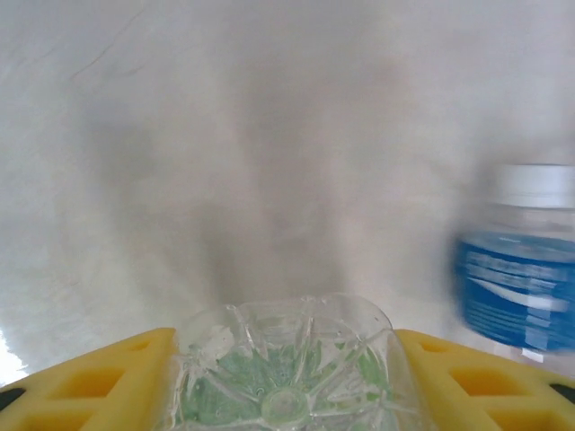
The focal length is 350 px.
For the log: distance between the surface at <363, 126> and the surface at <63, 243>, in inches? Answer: about 5.4 inches
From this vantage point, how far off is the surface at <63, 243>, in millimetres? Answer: about 124 millimetres
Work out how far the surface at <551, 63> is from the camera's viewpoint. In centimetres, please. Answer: about 22.4 centimetres
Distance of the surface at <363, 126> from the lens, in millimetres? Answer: about 171 millimetres
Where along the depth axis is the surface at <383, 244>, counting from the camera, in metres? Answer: about 0.188 metres
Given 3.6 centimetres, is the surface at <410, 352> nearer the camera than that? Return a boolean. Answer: false
